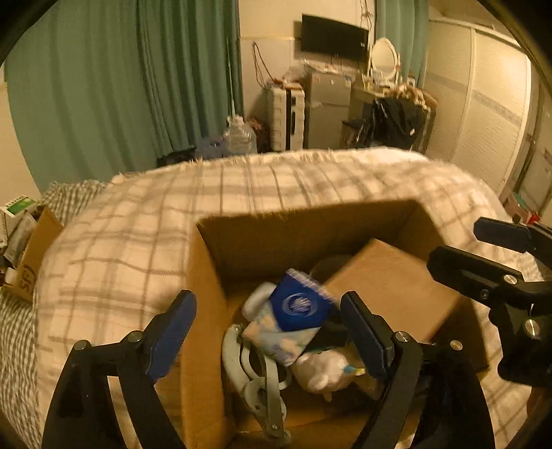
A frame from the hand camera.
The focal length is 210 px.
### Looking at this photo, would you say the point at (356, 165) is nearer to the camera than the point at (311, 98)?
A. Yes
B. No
A. Yes

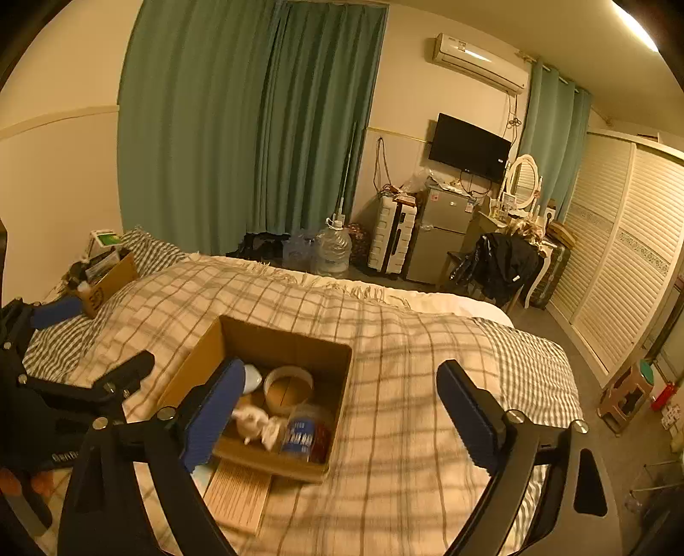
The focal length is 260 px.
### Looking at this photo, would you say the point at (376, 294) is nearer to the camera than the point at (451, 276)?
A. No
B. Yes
B. Yes

